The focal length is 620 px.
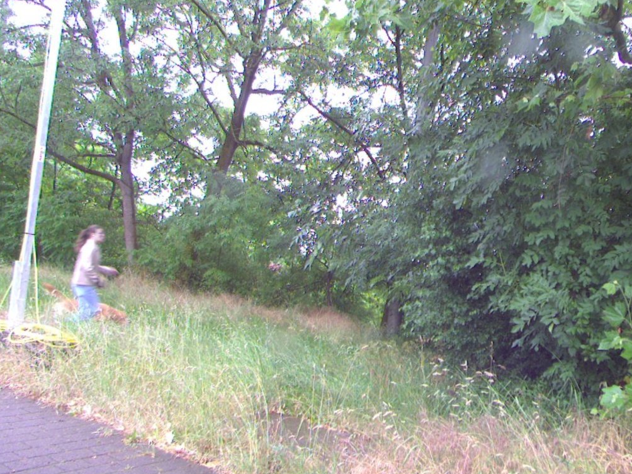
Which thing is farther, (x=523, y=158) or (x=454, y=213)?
(x=454, y=213)

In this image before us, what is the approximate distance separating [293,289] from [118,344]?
35.4 ft

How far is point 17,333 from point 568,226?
4798mm

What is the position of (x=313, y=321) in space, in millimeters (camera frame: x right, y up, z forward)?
(-39, -1817, 13877)

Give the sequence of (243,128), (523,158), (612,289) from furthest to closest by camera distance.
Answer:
(243,128), (523,158), (612,289)

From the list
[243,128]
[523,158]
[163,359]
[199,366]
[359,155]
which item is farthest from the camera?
[243,128]

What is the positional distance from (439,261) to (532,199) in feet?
3.99

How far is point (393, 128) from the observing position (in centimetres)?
508

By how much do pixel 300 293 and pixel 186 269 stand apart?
10.3 feet

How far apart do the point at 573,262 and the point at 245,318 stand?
34.4 feet

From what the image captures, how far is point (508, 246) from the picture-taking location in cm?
465

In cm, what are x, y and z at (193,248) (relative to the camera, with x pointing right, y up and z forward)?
(-301, -33, 1645)

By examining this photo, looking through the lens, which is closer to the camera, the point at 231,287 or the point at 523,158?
the point at 523,158

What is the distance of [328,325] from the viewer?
46.3 feet

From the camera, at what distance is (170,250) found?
15.5 metres

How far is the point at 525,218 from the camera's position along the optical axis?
4.40 meters

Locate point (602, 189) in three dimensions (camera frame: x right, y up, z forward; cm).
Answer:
(199, 33, 411)

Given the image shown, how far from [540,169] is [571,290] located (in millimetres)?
892

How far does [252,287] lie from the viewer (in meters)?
16.8

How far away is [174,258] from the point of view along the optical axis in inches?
593

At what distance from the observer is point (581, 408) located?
419 centimetres

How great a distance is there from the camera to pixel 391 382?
18.7 ft

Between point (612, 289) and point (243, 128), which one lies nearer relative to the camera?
point (612, 289)
